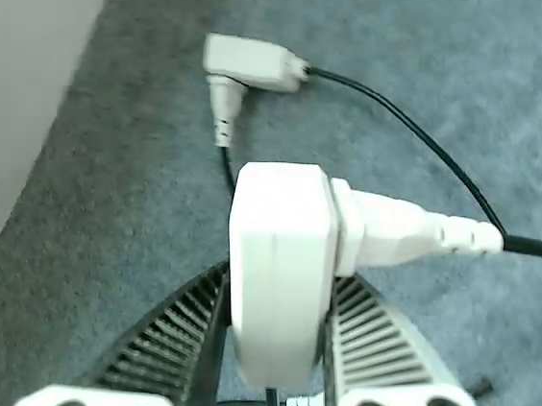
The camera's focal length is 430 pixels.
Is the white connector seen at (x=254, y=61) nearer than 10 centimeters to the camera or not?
no
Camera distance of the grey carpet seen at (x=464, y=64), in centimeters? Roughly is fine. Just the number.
21
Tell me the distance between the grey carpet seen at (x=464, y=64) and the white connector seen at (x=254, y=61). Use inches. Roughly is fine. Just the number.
4
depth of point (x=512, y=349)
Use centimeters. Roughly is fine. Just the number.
20
